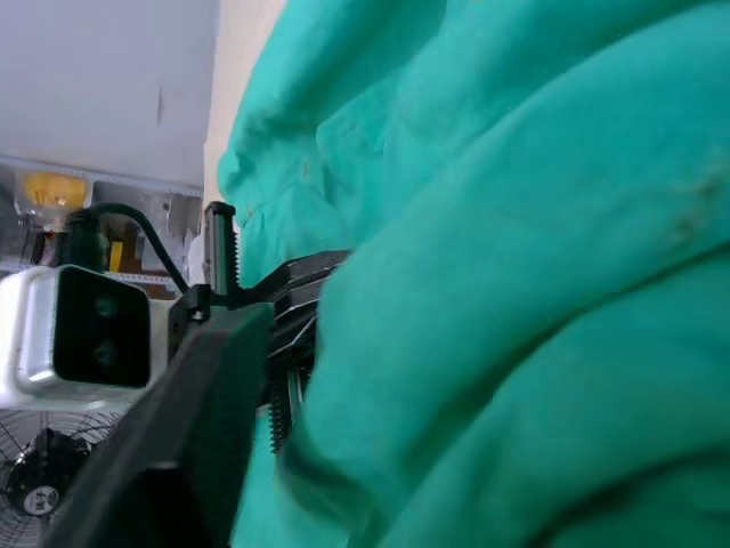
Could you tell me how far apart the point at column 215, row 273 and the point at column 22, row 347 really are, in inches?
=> 2.4 in
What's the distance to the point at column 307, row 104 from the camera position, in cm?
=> 16.9 cm
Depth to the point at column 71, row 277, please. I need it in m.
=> 0.139 m
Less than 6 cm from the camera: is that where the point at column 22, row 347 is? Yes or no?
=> no
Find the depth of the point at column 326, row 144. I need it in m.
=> 0.158 m
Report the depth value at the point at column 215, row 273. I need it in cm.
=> 16.7 cm
